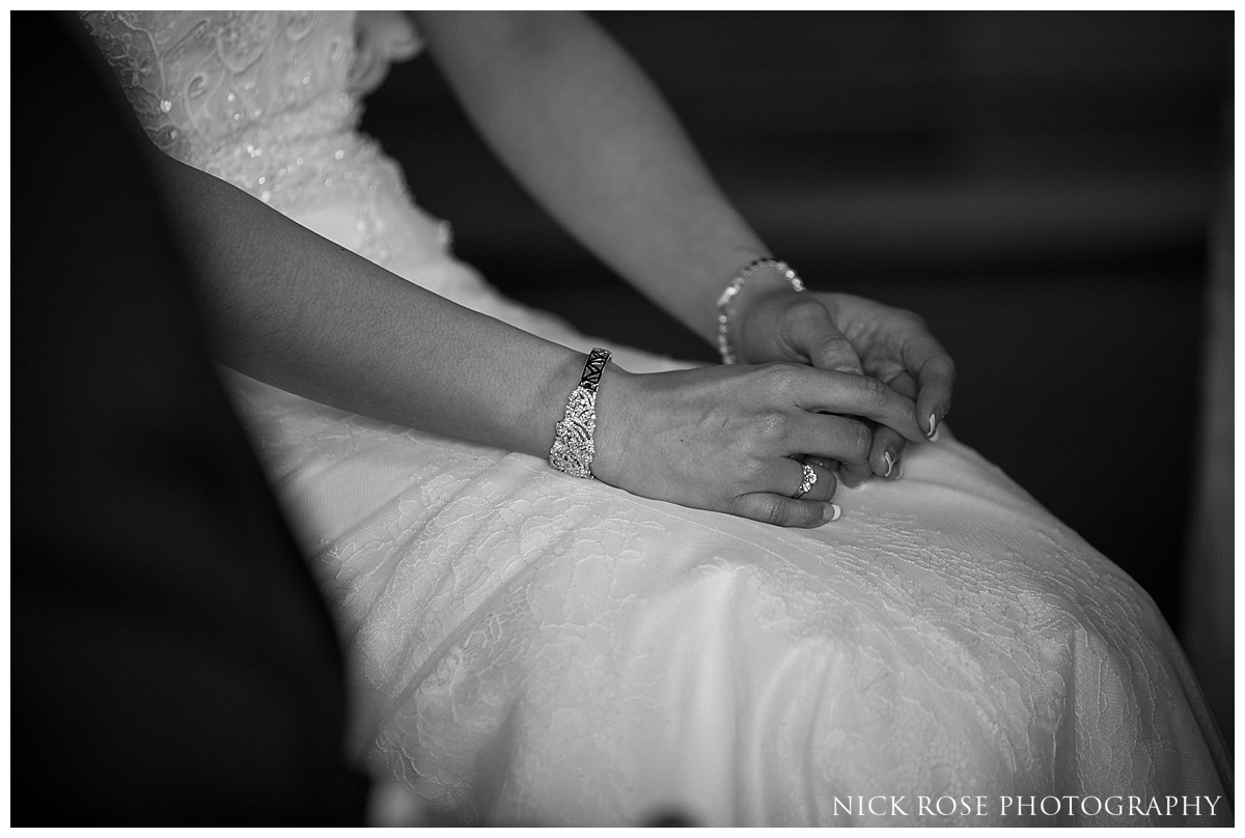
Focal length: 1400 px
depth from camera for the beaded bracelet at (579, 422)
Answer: 689 mm
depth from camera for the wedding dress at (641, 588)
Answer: 621 mm
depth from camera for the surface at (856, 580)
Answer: 630 mm
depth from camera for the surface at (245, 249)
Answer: 651 mm
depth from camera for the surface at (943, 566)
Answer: 653 mm
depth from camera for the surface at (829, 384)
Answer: 682 mm
